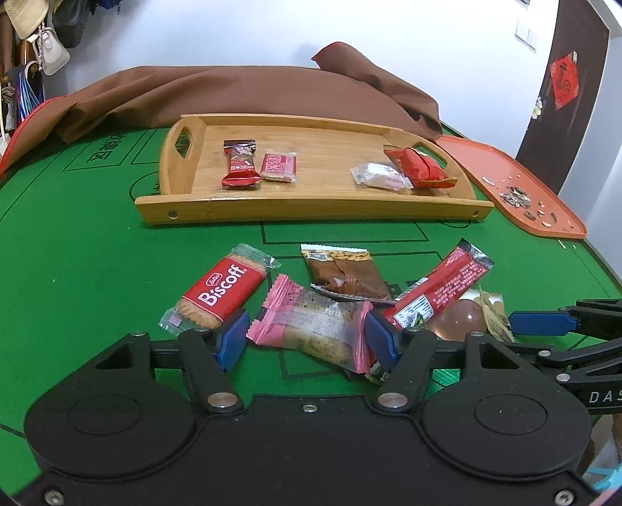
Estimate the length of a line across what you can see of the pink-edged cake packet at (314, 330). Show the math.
Physical span ≈ 3.4 cm
Edges: (308, 353), (324, 296)
Apparent span = √((324 - 308)² + (353 - 296)²) = 59 px
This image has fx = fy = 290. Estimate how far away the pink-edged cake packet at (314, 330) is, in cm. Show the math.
Distance = focal length · physical span / apparent span = 290 · 3.4 / 59 = 16.7 cm
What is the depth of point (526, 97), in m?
1.001
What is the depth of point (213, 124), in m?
0.398
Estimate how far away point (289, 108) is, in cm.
44.2
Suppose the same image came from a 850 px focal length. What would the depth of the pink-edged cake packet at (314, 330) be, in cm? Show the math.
Distance = focal length · physical span / apparent span = 850 · 3.4 / 59 = 49.0 cm
